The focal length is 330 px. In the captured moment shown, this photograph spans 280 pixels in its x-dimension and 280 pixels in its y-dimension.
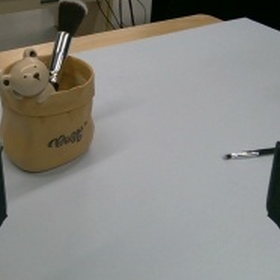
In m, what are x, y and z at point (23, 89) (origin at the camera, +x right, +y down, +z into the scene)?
(-0.082, -0.035, 0.220)

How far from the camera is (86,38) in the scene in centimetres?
57.2

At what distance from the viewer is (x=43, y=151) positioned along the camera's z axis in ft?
0.862

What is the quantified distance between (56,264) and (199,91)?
0.957 ft

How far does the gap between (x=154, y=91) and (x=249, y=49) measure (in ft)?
0.777

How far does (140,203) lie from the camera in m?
0.270

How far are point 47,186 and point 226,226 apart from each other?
0.487ft

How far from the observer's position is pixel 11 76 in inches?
8.58

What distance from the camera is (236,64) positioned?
51.2 centimetres

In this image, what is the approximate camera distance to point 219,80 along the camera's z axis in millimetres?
463

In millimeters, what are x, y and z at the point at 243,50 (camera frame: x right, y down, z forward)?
(167, -147, 558)

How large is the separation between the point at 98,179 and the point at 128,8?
185.7cm

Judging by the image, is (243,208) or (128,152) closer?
(243,208)

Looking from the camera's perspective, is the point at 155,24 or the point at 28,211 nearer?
the point at 28,211

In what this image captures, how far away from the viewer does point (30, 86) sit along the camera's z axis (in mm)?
221

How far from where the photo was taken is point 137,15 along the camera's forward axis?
2030 mm

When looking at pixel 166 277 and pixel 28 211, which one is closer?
pixel 166 277
